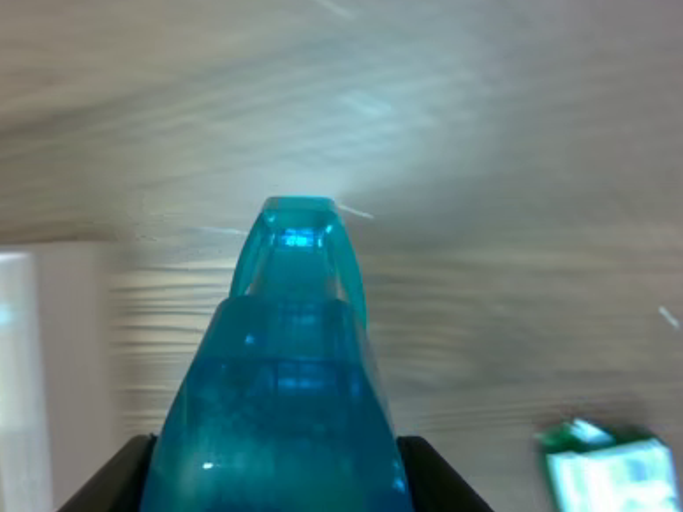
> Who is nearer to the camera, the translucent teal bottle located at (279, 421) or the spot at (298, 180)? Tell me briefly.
That's the translucent teal bottle located at (279, 421).
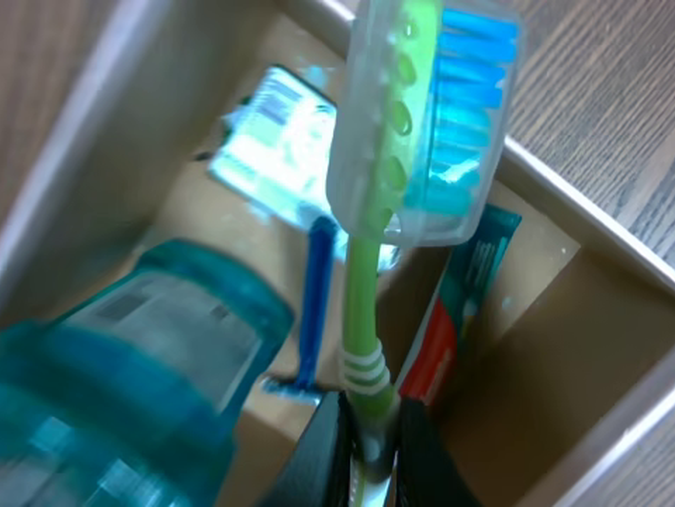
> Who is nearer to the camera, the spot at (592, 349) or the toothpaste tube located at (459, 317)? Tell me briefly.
That's the spot at (592, 349).
